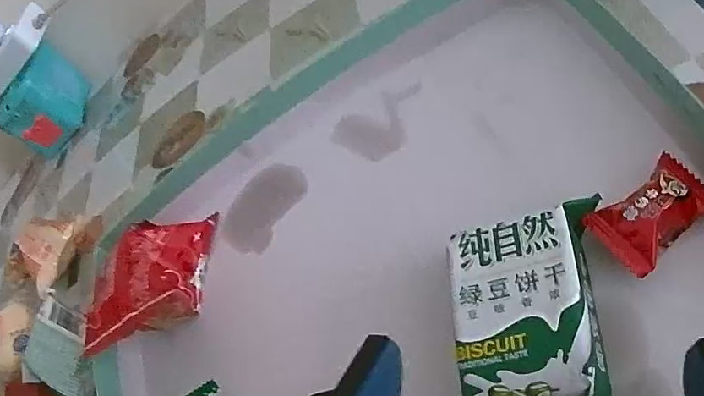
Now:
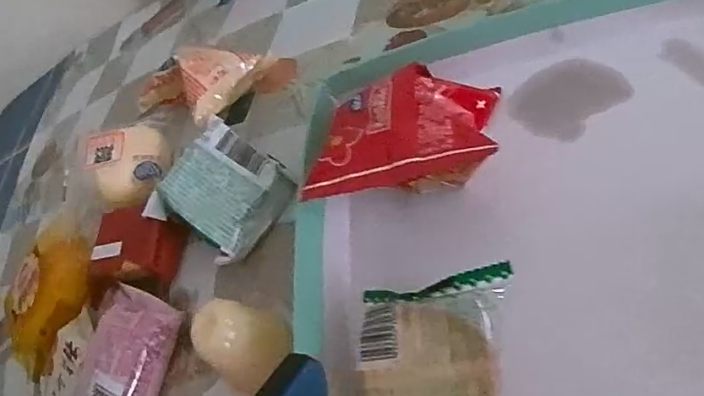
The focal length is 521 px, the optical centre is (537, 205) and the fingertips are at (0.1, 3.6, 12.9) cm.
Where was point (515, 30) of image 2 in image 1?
[212, 158]
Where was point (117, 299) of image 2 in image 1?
out of view
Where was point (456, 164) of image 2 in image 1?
[164, 307]
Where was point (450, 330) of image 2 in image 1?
out of view
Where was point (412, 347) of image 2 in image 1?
out of view
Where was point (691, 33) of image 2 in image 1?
[363, 103]
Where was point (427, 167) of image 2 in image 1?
[143, 317]
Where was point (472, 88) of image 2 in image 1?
[189, 224]
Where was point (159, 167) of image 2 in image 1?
[29, 338]
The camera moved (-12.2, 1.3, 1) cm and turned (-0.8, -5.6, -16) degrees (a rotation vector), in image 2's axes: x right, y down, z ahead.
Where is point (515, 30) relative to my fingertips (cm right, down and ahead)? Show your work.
Same point in image 1: (212, 158)
Lens distortion: too large to triangulate
Depth ~ 23.2 cm
Right of the camera ~ -1.1 cm
Down from the camera ~ -8.1 cm
From the fingertips = (right, down, depth) - fingertips = (-1.1, -8.1, 23.2) - (0.1, 3.6, 12.9) = (-1.2, -11.7, 10.3) cm
Between the fingers? no
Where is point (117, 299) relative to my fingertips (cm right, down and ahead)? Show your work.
Same point in image 1: out of view, so can't triangulate
Depth ~ 20.1 cm
Right of the camera ~ -21.8 cm
Down from the camera ~ 4.8 cm
From the fingertips = (right, down, depth) - fingertips = (-21.8, 4.8, 20.1) - (0.1, 3.6, 12.9) = (-21.9, 1.2, 7.2) cm
Between the fingers? no
